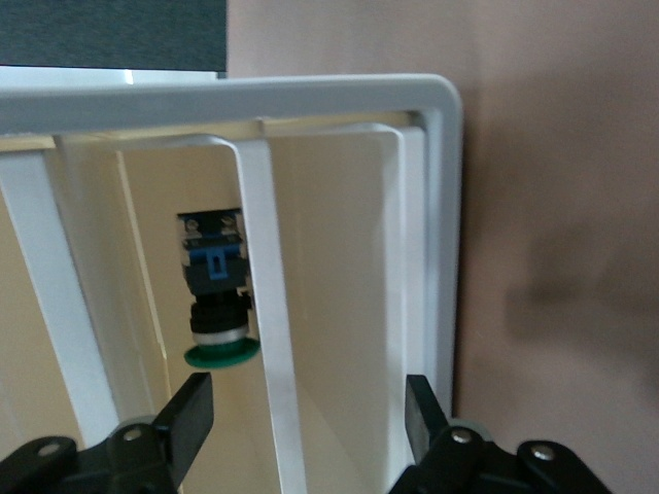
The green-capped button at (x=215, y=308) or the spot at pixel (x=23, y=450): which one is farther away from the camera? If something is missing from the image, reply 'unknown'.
Farther: the green-capped button at (x=215, y=308)

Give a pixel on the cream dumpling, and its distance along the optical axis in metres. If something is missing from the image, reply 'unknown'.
unknown

